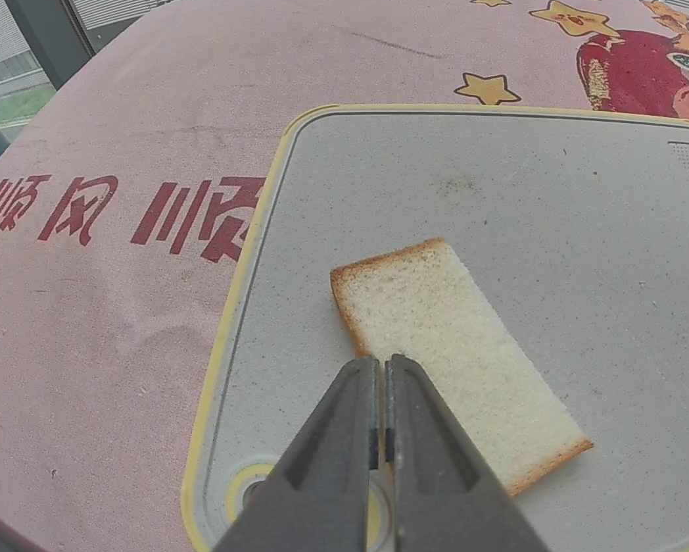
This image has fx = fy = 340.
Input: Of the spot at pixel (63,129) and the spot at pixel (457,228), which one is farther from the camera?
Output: The spot at pixel (63,129).
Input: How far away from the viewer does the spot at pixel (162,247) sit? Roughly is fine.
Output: Approximately 148 mm.
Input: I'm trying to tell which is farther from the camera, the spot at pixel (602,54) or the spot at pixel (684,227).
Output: The spot at pixel (602,54).
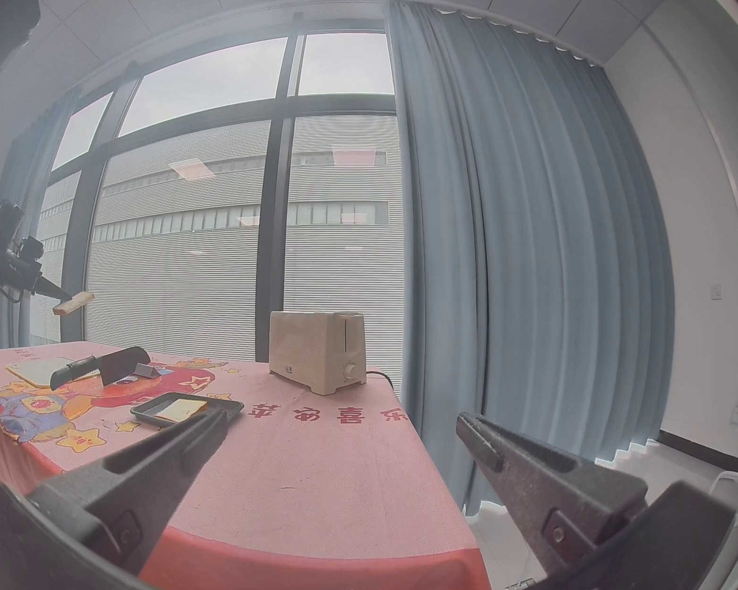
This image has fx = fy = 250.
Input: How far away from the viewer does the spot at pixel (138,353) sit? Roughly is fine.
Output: Approximately 439 mm.
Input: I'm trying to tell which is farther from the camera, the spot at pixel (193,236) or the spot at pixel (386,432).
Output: The spot at pixel (193,236).
